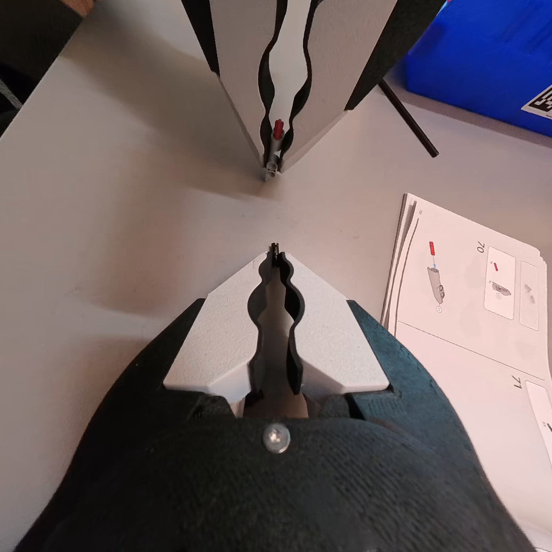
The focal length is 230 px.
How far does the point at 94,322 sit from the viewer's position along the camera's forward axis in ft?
0.418

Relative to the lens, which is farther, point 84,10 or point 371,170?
point 84,10

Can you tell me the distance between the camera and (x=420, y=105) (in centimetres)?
22.2

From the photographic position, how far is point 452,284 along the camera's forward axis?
6.80 inches

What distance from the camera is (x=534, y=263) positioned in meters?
0.192

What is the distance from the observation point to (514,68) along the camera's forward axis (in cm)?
19.1

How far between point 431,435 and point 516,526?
0.053ft

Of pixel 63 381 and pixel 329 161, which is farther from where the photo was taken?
pixel 329 161

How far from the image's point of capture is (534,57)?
0.183 metres

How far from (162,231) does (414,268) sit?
177 mm

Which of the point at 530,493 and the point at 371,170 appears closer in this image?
the point at 530,493

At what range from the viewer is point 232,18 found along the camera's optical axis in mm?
86

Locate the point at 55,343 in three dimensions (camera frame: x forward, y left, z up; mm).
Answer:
(122, 116, -35)

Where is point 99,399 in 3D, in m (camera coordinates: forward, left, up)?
(0.119, 0.090, -0.063)

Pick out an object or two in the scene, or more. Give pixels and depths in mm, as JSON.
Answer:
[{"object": "booklet", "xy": [466, 298], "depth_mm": 171}]

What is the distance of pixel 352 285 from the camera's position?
0.161m

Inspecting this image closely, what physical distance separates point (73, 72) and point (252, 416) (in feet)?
0.861

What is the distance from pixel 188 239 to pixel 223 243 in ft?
0.074
